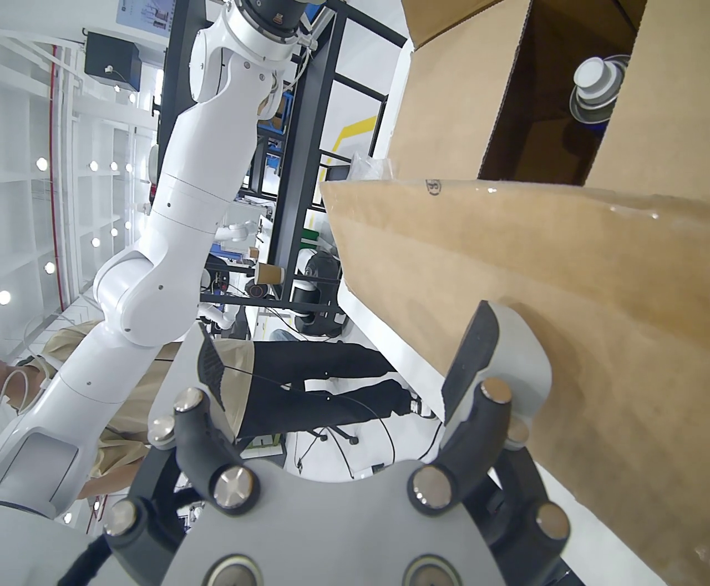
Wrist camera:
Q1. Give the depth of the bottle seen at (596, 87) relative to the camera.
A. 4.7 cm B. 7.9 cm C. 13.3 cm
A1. C.

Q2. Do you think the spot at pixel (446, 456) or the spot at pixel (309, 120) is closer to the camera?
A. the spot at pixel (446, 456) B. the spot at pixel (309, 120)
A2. A.

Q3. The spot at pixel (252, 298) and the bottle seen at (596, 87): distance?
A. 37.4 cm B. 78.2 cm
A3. B.

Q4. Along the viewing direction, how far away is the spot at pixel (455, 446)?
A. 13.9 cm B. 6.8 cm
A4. B.

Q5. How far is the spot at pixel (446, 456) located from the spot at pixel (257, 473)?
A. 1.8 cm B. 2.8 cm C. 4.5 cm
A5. C.

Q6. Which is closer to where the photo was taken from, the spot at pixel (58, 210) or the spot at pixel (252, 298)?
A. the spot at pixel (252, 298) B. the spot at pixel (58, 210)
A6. A.

